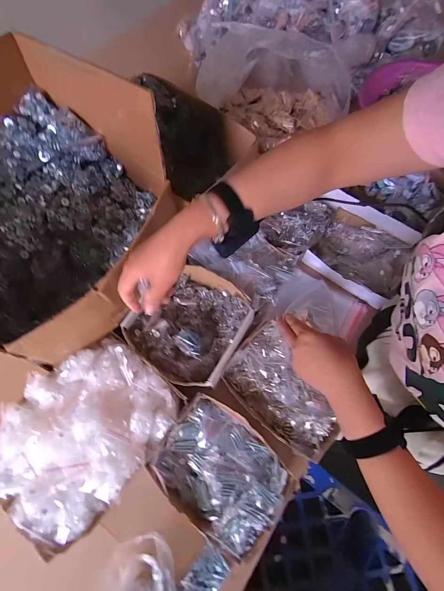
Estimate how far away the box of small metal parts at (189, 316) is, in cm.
57.9
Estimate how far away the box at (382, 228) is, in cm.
66.1
